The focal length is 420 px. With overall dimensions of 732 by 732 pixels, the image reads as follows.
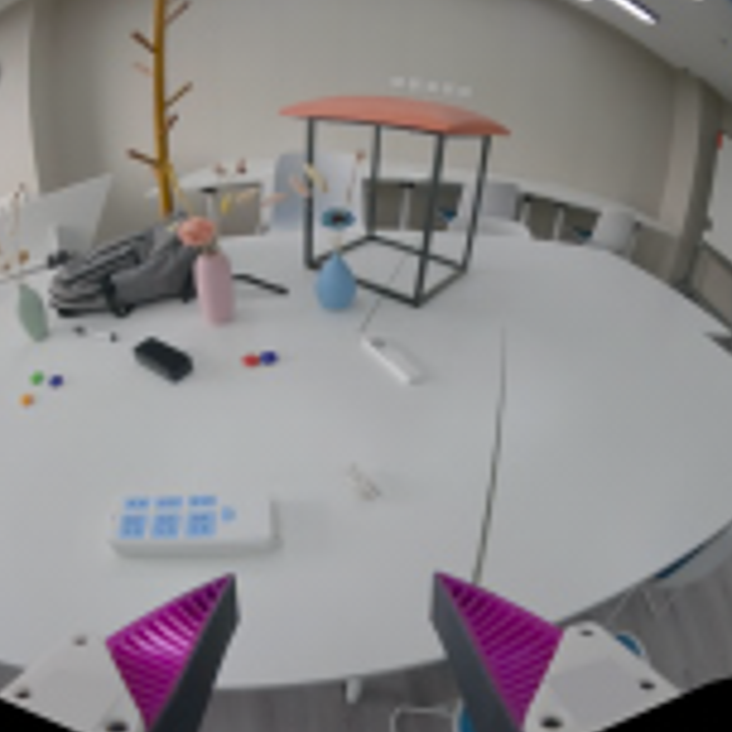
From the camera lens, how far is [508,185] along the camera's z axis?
2318 mm

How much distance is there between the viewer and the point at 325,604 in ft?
1.379

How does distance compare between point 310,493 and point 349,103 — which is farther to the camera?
point 349,103

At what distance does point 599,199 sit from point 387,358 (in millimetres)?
3304

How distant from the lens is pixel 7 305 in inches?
38.47

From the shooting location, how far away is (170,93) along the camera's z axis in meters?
2.158

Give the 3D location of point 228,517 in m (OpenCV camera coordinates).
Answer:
(-0.166, 0.181, 0.468)

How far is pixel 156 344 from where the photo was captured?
751 mm

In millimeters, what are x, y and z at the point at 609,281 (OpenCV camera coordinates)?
(934, -352, 1404)

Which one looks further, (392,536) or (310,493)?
(310,493)

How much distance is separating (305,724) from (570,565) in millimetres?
914

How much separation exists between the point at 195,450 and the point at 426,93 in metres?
2.949

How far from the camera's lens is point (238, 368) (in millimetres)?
762

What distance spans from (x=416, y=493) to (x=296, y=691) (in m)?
0.861

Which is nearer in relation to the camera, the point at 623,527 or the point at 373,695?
the point at 623,527

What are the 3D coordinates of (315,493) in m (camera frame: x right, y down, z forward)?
(-0.068, 0.171, 0.548)

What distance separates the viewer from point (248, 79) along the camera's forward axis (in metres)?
2.249

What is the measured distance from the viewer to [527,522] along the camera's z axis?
533mm

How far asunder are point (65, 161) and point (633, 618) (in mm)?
4118

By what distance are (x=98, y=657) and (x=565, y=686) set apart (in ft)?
0.380

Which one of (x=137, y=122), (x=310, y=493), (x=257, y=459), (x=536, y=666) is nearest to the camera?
(x=536, y=666)

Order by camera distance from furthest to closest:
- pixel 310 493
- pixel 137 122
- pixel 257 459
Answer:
pixel 137 122, pixel 257 459, pixel 310 493

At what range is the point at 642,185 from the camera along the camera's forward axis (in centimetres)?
319.9
